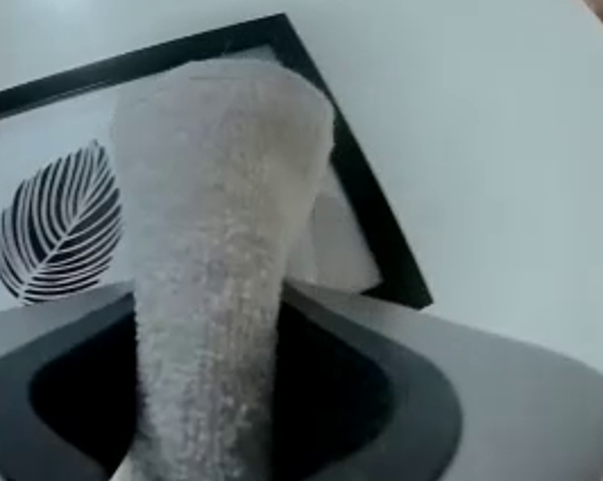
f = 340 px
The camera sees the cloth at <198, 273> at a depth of 8.4 cm.
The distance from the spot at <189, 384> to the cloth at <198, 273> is 2.7 cm.
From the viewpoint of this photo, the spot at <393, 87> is 16.4 cm away.
